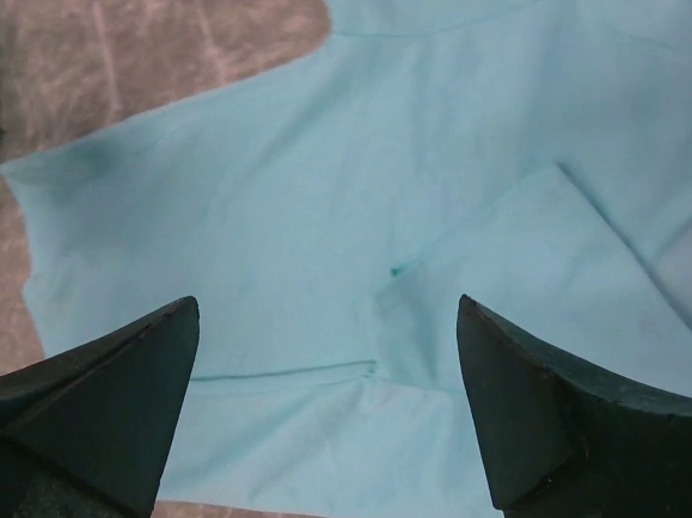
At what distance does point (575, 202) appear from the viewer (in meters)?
0.264

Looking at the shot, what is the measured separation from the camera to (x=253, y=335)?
0.361m

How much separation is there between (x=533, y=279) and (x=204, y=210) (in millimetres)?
248

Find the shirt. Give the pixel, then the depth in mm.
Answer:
(404, 182), 304 mm

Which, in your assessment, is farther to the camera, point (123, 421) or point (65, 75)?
point (65, 75)

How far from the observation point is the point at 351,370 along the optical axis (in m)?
0.328

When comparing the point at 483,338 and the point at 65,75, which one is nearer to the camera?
the point at 483,338

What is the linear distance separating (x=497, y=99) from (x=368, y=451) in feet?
0.807

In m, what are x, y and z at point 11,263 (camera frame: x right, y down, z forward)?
(-0.350, 0.004, 0.483)

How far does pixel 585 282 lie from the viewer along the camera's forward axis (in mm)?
265

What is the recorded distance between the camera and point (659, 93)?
245 mm

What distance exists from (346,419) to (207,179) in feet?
0.693

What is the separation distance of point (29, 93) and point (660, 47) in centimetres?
52.6

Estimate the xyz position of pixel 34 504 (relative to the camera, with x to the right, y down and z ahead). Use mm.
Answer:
(-49, 38, 72)

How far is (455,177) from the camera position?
0.291 meters

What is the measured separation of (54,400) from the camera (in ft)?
0.249

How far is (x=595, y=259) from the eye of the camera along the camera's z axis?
0.860 feet

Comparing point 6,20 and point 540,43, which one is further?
point 6,20
